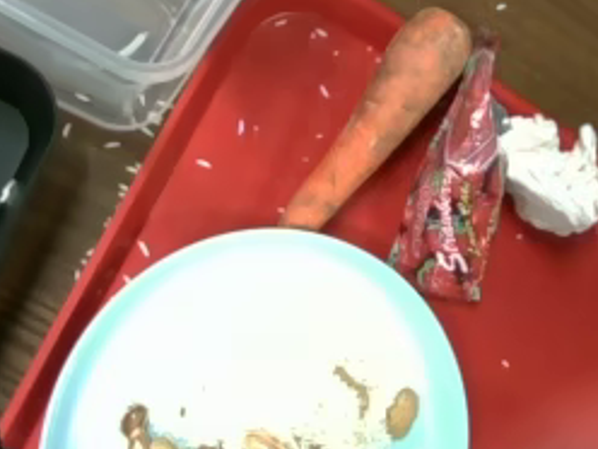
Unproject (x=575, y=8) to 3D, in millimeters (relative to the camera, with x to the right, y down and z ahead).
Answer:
(161, -126, 436)

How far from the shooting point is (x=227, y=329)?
1.139 feet

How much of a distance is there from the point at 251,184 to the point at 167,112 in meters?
0.049

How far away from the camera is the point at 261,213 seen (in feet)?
1.193

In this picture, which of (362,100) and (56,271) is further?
(362,100)

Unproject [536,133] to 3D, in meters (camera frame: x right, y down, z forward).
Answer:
(0.119, -0.045, 0.381)

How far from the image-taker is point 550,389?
1.332 feet

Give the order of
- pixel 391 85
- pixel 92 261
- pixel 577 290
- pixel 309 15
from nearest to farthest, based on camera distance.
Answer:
pixel 92 261 < pixel 391 85 < pixel 309 15 < pixel 577 290

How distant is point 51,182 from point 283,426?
0.469 feet

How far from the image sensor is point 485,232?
15.45 inches

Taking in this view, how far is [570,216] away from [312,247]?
5.16 inches

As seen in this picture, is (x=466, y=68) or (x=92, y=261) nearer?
(x=92, y=261)

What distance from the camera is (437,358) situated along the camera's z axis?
36.9 cm

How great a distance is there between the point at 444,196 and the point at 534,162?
0.047 metres

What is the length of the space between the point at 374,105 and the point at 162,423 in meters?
0.164

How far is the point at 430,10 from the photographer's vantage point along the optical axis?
0.355 metres

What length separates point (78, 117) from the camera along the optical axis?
340 millimetres

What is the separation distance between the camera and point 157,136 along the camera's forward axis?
350 mm

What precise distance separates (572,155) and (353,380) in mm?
159

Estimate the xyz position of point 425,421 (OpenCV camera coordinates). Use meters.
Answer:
(0.061, 0.093, 0.373)

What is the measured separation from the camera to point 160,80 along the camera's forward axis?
0.346 metres

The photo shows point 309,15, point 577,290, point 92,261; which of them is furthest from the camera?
point 577,290

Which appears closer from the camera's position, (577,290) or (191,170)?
(191,170)
